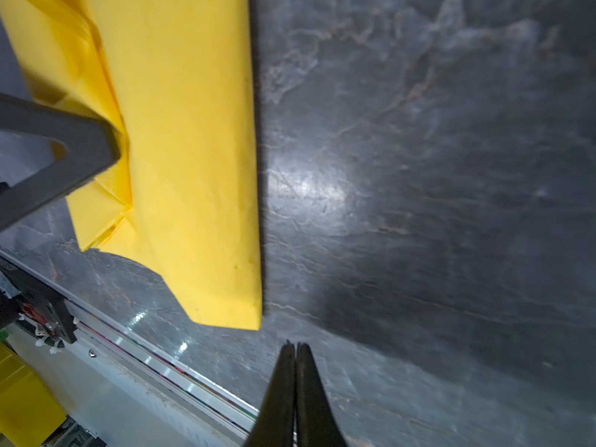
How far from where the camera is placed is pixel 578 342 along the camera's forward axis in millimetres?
68

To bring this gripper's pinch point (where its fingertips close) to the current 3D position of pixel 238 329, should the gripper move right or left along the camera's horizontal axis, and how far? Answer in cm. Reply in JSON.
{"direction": "left", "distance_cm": 2.9}

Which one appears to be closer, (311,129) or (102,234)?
(311,129)

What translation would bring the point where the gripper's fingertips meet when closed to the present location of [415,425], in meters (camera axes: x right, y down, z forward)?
(0.052, 0.033, 0.014)

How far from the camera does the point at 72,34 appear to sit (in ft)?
0.27

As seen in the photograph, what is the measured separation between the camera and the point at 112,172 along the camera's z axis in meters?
0.11

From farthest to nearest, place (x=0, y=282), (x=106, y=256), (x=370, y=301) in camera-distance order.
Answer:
1. (x=0, y=282)
2. (x=106, y=256)
3. (x=370, y=301)

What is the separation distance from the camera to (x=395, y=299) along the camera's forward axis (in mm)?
86

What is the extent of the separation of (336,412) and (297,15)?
0.15m

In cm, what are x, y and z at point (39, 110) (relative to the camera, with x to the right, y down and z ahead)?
(-9.1, -3.7, 8.6)

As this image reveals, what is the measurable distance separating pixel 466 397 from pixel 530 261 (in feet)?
0.18

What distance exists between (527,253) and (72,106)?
0.15 m

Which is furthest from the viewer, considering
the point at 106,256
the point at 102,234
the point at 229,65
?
the point at 106,256

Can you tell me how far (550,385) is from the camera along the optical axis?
77 millimetres

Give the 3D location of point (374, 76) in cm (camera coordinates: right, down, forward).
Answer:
(1.8, -3.3, 6.0)

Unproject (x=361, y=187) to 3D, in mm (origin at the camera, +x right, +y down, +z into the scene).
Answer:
(19, -10, 73)

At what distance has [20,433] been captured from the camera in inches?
21.19

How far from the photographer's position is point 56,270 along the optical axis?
0.728 ft

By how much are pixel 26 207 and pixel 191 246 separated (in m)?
0.06

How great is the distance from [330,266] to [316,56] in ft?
0.20

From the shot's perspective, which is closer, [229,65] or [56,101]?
[229,65]

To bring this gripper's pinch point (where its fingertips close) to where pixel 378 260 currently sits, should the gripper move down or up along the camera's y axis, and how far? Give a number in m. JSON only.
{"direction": "up", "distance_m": 0.036}

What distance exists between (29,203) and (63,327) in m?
0.25

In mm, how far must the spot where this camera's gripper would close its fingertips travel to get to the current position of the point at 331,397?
48

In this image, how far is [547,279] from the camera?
64mm

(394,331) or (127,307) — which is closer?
(394,331)

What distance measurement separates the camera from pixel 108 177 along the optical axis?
4.36 inches
